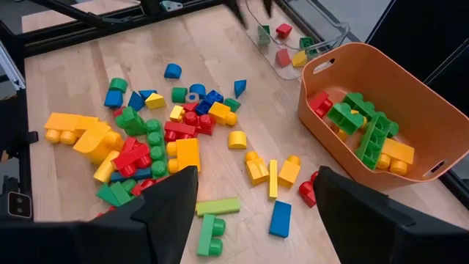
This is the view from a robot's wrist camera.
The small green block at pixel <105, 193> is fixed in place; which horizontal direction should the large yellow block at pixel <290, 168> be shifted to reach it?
Left.
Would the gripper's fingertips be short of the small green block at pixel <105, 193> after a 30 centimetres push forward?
No.
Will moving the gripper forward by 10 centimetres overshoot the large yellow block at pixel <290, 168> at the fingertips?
No.
